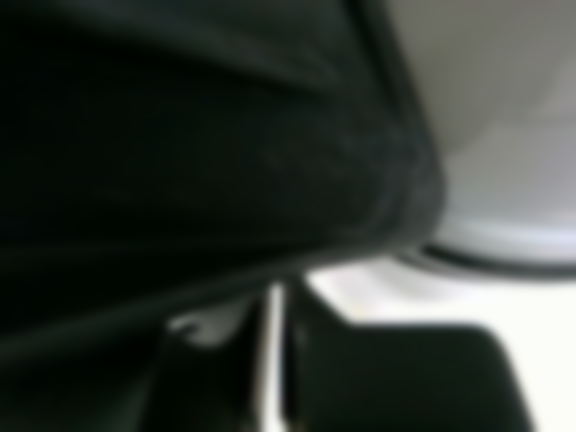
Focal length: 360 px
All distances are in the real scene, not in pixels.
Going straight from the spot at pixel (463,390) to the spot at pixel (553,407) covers 20 centimetres.
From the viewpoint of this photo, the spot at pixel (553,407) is 17 centimetres away.
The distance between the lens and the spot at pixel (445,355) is 3 centimetres.
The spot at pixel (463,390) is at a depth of 3 centimetres.
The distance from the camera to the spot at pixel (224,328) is 8 centimetres.
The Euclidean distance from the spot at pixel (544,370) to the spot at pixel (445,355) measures 20 centimetres.
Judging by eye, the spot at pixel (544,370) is 18 centimetres from the camera.
